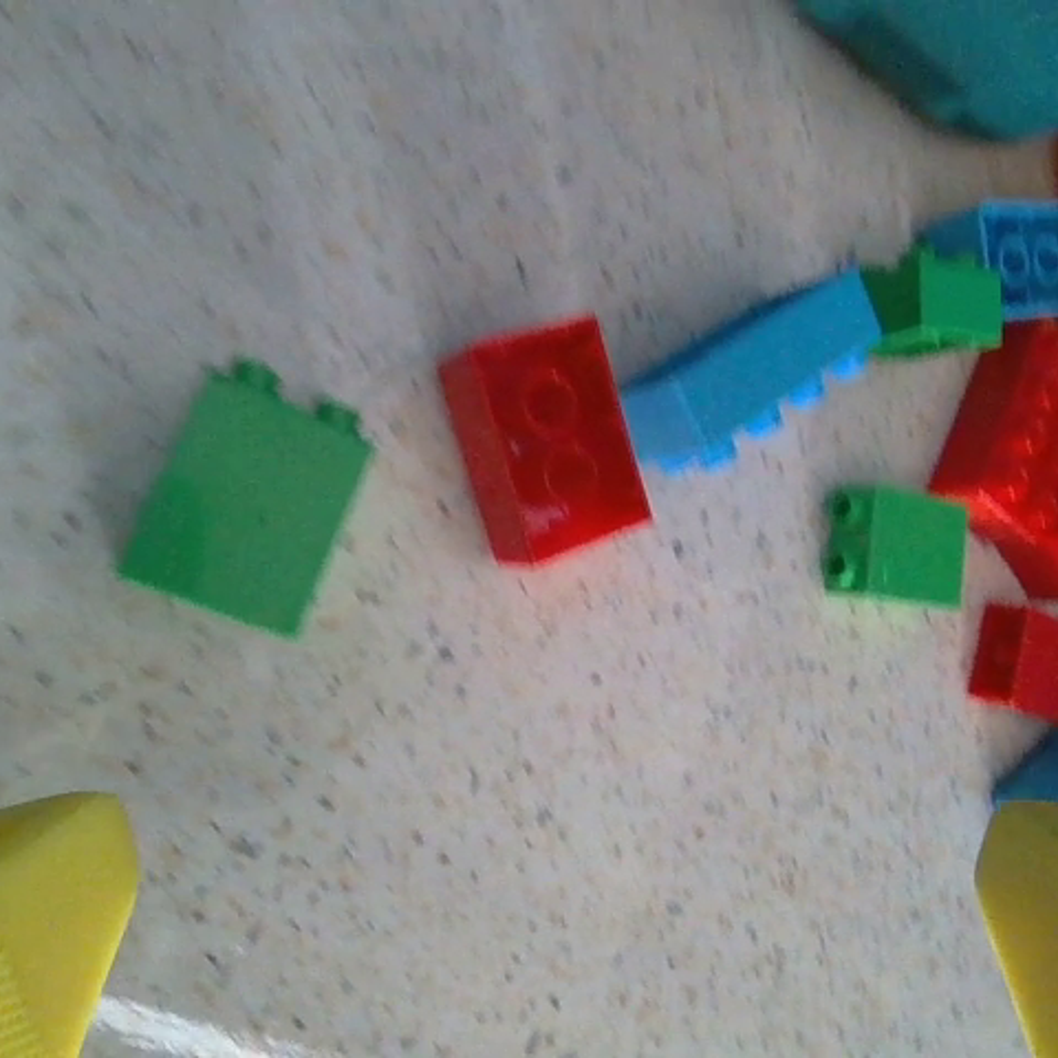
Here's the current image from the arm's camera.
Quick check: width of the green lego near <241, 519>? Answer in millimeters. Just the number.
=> 30
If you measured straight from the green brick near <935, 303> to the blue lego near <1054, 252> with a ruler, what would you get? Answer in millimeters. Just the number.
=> 69
